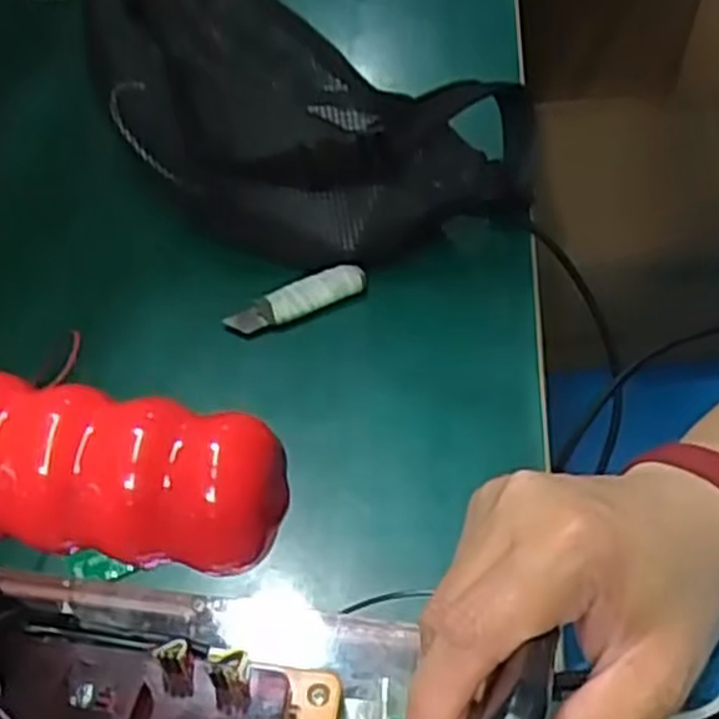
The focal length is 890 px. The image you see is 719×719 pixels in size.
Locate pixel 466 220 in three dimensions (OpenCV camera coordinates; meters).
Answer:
(0.068, -0.088, 0.570)

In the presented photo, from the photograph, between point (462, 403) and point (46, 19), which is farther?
point (46, 19)

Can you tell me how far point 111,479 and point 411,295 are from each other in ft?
1.487

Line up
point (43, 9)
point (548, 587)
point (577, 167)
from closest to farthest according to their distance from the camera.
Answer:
point (548, 587)
point (43, 9)
point (577, 167)

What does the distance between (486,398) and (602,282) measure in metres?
0.773

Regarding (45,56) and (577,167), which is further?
(577,167)

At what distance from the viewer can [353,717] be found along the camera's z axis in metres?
0.297

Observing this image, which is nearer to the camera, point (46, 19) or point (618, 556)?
point (618, 556)

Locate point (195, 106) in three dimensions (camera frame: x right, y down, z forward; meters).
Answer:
(-0.099, -0.151, 0.541)

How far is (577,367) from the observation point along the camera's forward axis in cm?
142.5

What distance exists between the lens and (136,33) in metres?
0.541

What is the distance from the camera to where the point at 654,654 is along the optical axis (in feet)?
0.828

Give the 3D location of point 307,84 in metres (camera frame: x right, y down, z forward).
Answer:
(-0.030, -0.161, 0.529)

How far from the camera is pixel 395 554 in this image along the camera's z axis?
0.447 meters

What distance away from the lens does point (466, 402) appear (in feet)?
1.676

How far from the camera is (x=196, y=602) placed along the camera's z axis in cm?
33.1

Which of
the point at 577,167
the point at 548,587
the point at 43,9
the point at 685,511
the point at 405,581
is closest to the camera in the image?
the point at 548,587

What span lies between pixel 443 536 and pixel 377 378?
0.098 m

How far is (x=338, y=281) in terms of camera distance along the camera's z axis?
21.37 inches

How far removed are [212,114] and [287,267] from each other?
10.1 centimetres

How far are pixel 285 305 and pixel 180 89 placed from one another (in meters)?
0.145

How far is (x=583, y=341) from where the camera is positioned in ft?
4.623

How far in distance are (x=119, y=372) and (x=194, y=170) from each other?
0.134 metres
